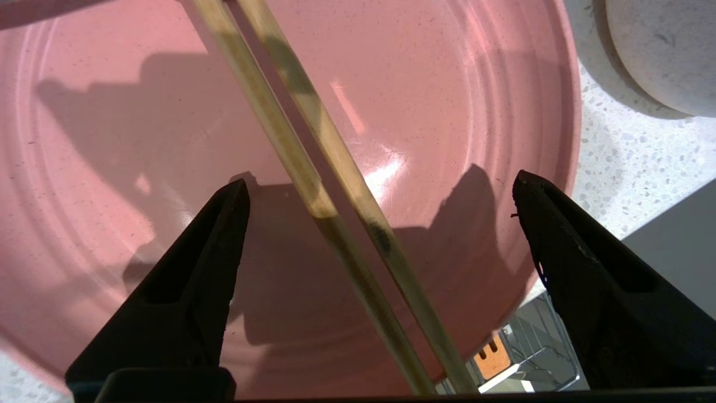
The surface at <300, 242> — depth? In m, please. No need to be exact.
Close to 0.14 m.

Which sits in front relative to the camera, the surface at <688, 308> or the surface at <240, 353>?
The surface at <688, 308>, by the look of it.

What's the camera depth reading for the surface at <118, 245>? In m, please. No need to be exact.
About 0.13 m.

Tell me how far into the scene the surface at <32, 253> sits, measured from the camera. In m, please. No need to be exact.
It's roughly 0.12 m from the lens.

